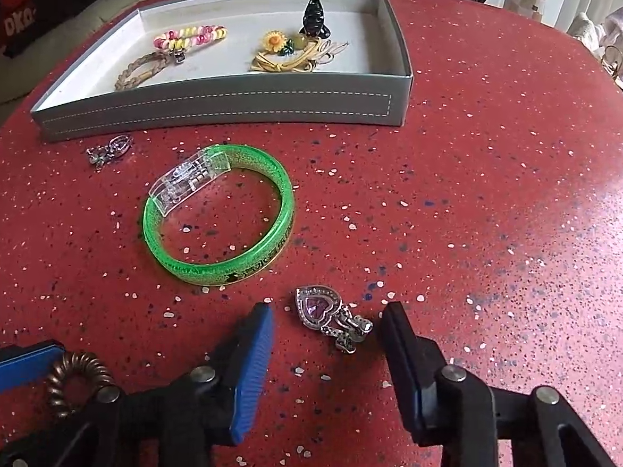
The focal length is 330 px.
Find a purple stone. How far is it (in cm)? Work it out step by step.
Pixel: (329, 314)
Opposite edges: (295, 291), (364, 340)
Size in pixels = sqrt((364 - 295)^2 + (340 - 291)^2) = 85 px
Real size: about 3.4 cm
Depth = focal length * real size / size in pixels = 330 * 3.4 / 85 = 13.2 cm
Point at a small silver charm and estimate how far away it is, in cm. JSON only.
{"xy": [109, 149], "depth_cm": 18.1}
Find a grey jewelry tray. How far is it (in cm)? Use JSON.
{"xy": [229, 108], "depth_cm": 18.5}
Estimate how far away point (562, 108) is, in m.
0.220
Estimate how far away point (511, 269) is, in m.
0.141
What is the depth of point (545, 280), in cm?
13.7
